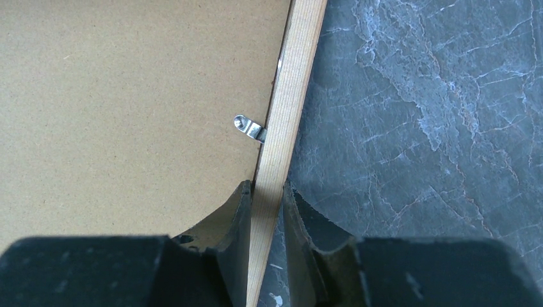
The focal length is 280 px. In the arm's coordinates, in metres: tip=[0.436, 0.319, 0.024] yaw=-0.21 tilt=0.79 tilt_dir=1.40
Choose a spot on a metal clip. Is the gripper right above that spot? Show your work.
Metal clip: pixel (250, 130)
Where the gripper would land: (268, 183)
Offset right in the image ≈ -0.009 m
Offset up in the image ≈ 0.030 m
Image right, in the arm's axes = (cos(yaw), sin(yaw)) = (cos(-0.21), sin(-0.21)) = (0.978, -0.208)
Image up, in the arm's axes = (-sin(yaw), cos(yaw)) = (0.208, 0.978)
Move = offset right · image right + offset up · image up = -0.009 · (0.978, -0.208) + 0.030 · (0.208, 0.978) = (-0.003, 0.031) m
New position = tip + move = (0.436, 0.319) + (-0.003, 0.031) = (0.433, 0.350) m
Length of the move = √((-0.003)² + 0.031²) = 0.031 m
Lined up (within 0.02 m)? 0.031 ≥ 0.02, so no
